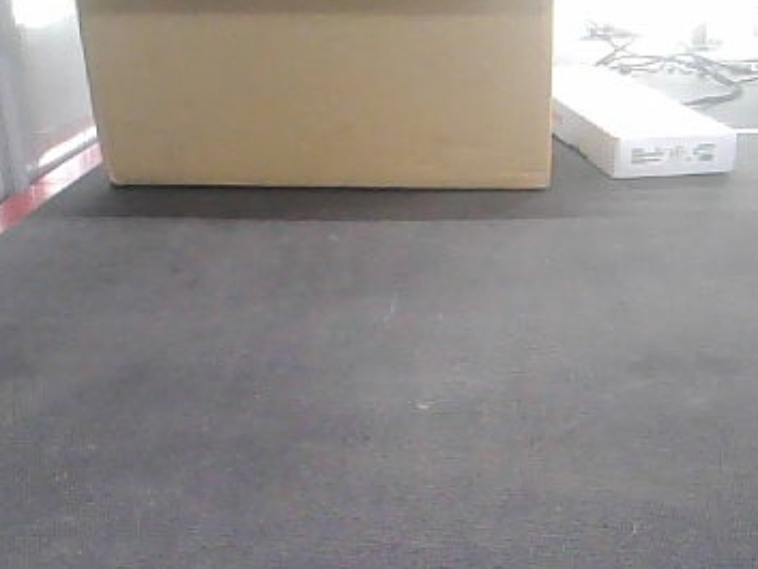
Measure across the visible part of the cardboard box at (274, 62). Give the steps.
True span ≈ 45.1 cm
Endpoints: (86, 62), (548, 62)
Apparent span = 548 - 86 = 462 px
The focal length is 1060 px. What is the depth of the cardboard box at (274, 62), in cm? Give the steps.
Distance from the camera = focal length * true span / apparent span = 1060 * 45.1 / 462 = 103.5 cm
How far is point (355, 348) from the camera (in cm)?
68.8
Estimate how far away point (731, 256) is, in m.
0.886
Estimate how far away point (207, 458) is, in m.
0.543
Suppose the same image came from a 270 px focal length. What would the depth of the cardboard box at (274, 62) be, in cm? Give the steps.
Distance from the camera = focal length * true span / apparent span = 270 * 45.1 / 462 = 26.4 cm
